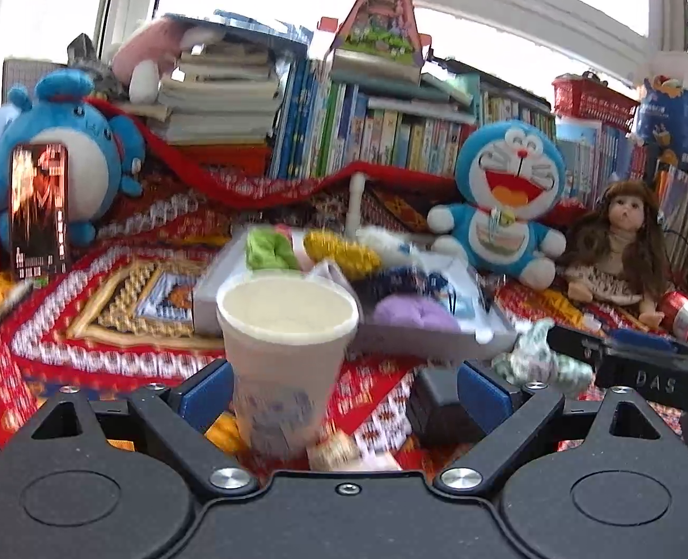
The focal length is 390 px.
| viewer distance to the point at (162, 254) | 48.2 cm. |
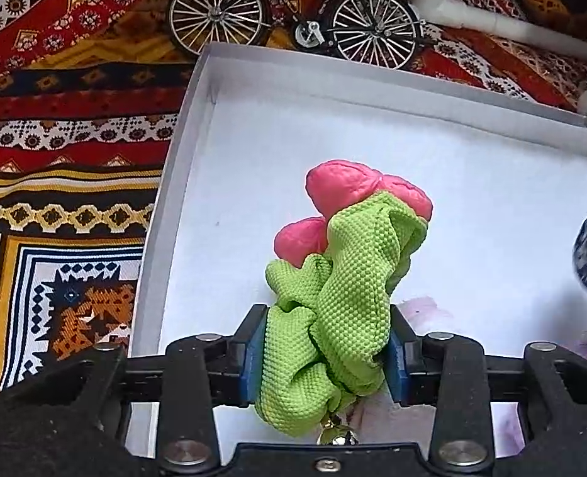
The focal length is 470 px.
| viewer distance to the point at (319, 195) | 16.0 cm. |
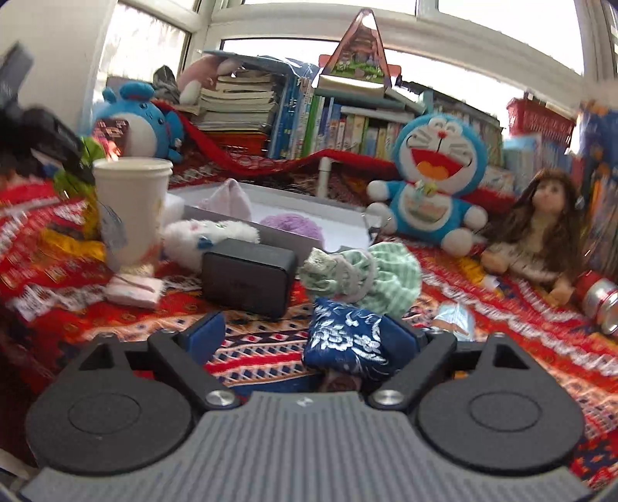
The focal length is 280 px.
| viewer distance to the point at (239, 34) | 77.0 cm. |
